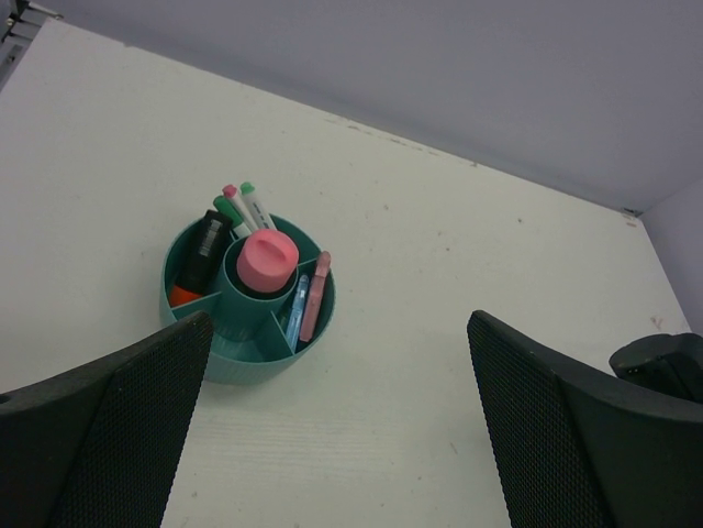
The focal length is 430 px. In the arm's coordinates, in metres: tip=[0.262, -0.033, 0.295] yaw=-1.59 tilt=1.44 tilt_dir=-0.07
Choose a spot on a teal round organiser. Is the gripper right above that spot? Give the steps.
Teal round organiser: at (249, 349)
Where the gripper would land: (214, 465)
Offset right in the image ≈ 0.012 m
Offset up in the image ≈ 0.099 m
Image right, in the arm's axes = (cos(yaw), sin(yaw)) = (cos(-1.59), sin(-1.59)) = (-0.019, -1.000)
Image up, in the arm's axes = (-sin(yaw), cos(yaw)) = (1.000, -0.019)
Move = offset right · image right + offset up · image up = 0.012 · (-0.019, -1.000) + 0.099 · (1.000, -0.019) = (0.099, -0.014) m
New position = tip + move = (0.262, -0.033) + (0.099, -0.014) = (0.361, -0.047) m
Distance to move = √(0.099² + (-0.014)²) = 0.100 m
Lined up (within 0.02 m)? 0.100 ≥ 0.02, so no
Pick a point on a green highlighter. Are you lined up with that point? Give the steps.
Green highlighter: at (221, 202)
Where the gripper would land: (214, 465)
Offset right in the image ≈ -0.044 m
Offset up in the image ≈ 0.190 m
Image right, in the arm's axes = (cos(yaw), sin(yaw)) = (cos(-1.59), sin(-1.59)) = (-0.019, -1.000)
Image up, in the arm's axes = (-sin(yaw), cos(yaw)) = (1.000, -0.019)
Move = offset right · image right + offset up · image up = -0.044 · (-0.019, -1.000) + 0.190 · (1.000, -0.019) = (0.191, 0.040) m
New position = tip + move = (0.262, -0.033) + (0.191, 0.040) = (0.453, 0.007) m
Distance to move = √(0.191² + 0.040²) = 0.195 m
Lined up (within 0.02 m)? 0.195 ≥ 0.02, so no
